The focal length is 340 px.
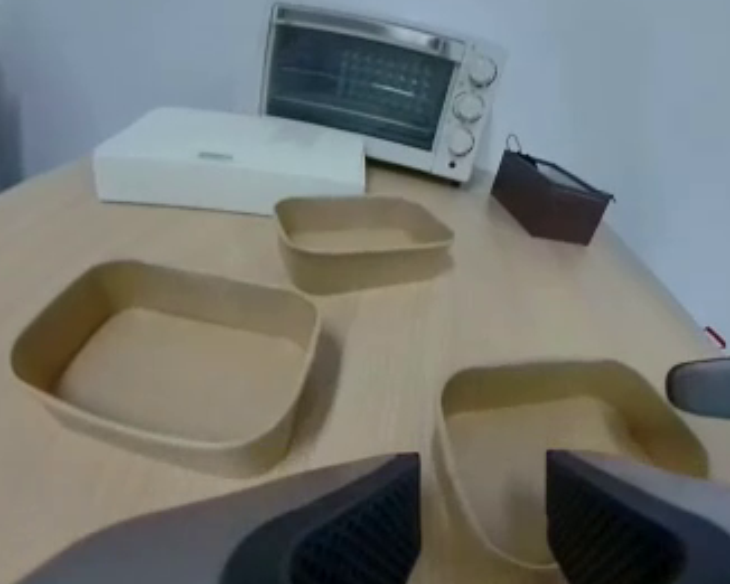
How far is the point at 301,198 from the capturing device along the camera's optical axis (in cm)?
34.6

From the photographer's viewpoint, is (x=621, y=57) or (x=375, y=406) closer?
(x=375, y=406)

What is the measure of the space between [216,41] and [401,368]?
993mm

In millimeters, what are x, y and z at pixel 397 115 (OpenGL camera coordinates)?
(43, 312, -559)

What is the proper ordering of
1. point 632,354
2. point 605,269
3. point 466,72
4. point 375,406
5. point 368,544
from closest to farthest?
1. point 368,544
2. point 375,406
3. point 632,354
4. point 605,269
5. point 466,72

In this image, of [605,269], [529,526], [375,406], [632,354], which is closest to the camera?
[529,526]

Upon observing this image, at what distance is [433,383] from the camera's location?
23.1 cm

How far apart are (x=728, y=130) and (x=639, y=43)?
383 mm

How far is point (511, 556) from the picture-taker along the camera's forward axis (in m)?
0.137

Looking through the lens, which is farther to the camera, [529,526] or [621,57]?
[621,57]

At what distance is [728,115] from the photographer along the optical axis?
19.22 inches

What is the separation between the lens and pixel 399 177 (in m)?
0.601

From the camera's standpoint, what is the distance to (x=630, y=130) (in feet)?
2.048

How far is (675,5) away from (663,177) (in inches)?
18.47

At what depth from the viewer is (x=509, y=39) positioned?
0.614m

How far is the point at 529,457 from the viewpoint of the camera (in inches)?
7.20

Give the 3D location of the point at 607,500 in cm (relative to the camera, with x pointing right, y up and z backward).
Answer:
(5.0, -4.8, -5.4)

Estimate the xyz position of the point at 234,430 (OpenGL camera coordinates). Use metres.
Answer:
(-0.075, -0.076, -0.188)

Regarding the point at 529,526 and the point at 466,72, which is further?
the point at 466,72

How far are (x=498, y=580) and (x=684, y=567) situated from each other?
0.452 feet

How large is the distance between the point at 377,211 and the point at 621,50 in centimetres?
75.8

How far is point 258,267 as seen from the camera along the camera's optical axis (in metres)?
0.321

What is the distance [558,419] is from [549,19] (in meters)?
0.849
